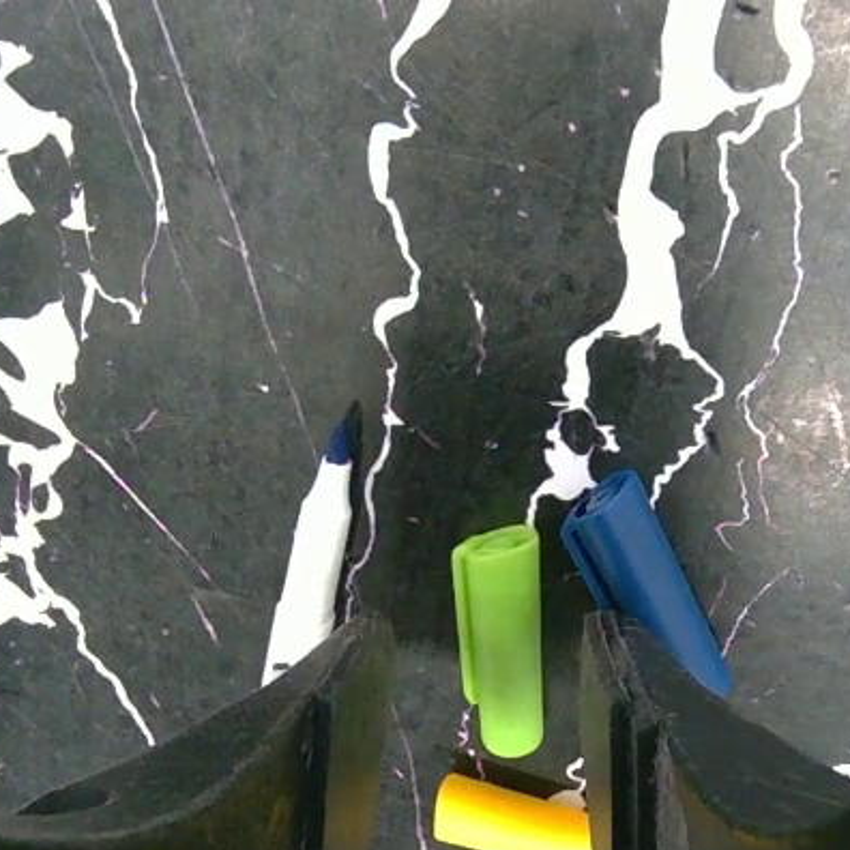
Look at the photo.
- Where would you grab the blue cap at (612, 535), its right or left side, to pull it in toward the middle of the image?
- left
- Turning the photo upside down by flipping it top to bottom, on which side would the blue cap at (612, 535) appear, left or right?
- right
